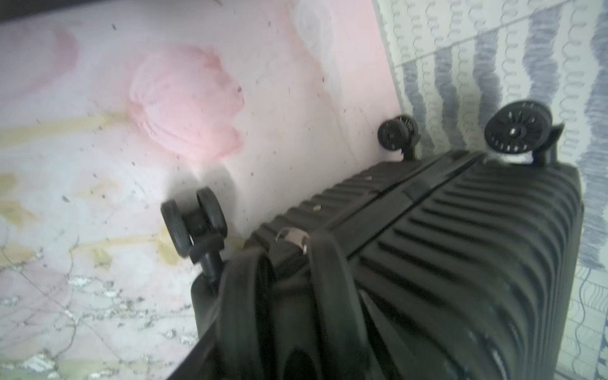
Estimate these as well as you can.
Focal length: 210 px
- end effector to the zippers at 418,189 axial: 119 mm.
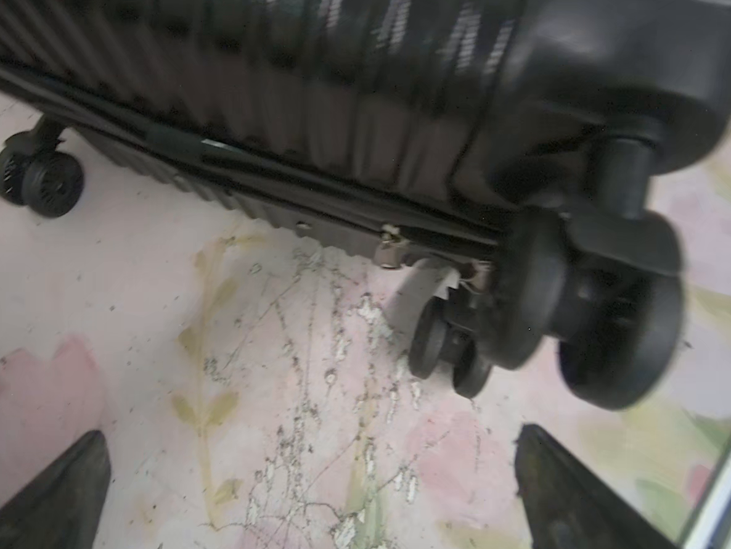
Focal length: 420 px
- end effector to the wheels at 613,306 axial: 27 mm.
